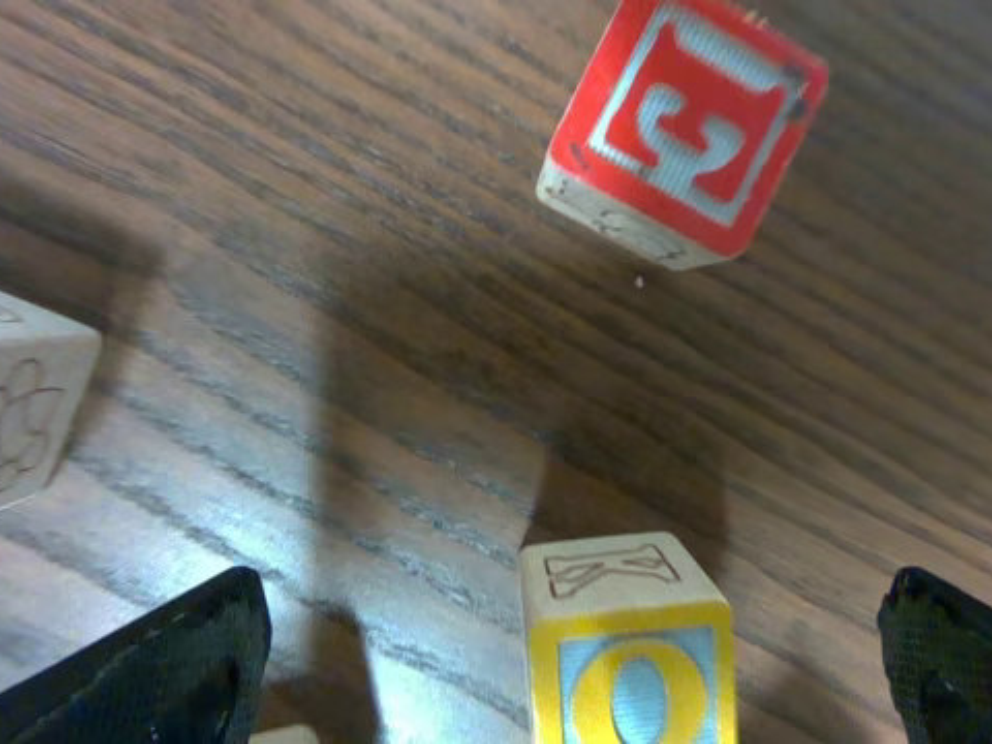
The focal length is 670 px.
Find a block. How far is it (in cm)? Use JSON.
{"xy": [627, 608], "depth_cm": 9.4}
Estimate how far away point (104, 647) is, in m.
0.070
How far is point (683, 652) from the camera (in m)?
0.095
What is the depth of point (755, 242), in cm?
12.3
